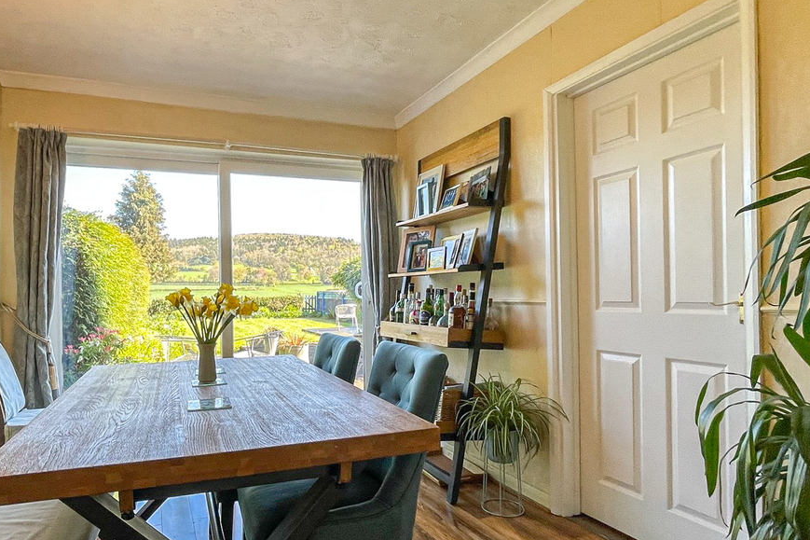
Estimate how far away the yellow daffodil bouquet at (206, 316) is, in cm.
192.1
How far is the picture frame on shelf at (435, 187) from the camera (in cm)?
358.6
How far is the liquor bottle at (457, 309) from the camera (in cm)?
308.0
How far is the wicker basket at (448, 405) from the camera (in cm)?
295.9
